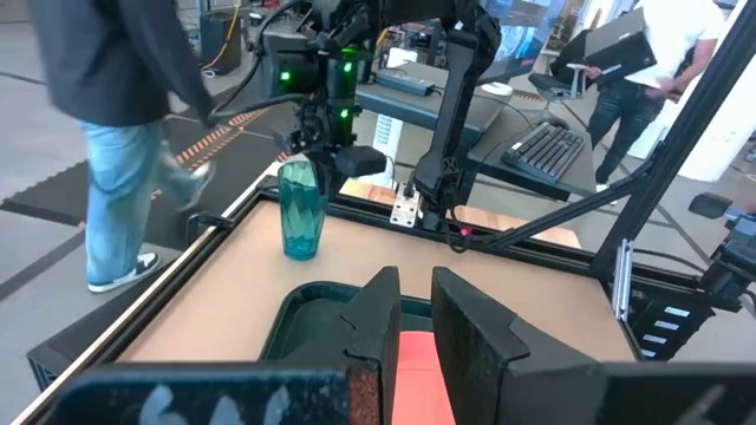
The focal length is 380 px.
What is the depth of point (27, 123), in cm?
317.1
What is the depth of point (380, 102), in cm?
141.1
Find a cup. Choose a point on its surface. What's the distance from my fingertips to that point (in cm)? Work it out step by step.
Where the fingertips would meet: pixel (417, 283), depth: about 11.0 cm
Cup: pixel (302, 202), depth: about 65.8 cm
Ahead = object depth - fingertip depth = 65.8 - 11.0 = 54.8 cm
Right of the fingertips: about -14.5 cm
Down from the fingertips: about -4.4 cm
Distance = sqrt(ahead^2 + right^2 + down^2) = sqrt(54.8^2 + (-14.5)^2 + (-4.4)^2) = 56.9 cm
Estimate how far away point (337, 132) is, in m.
0.513
